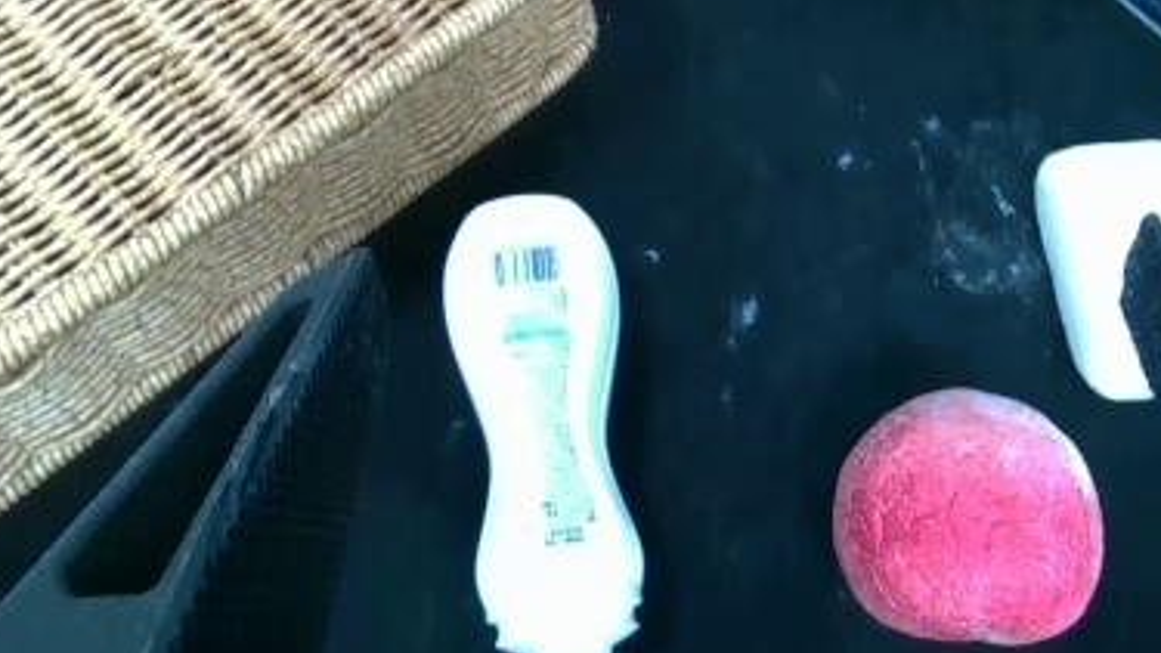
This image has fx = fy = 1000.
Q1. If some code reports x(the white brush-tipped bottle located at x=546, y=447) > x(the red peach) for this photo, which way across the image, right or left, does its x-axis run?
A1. Left

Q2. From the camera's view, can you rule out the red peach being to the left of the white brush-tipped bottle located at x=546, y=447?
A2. Yes

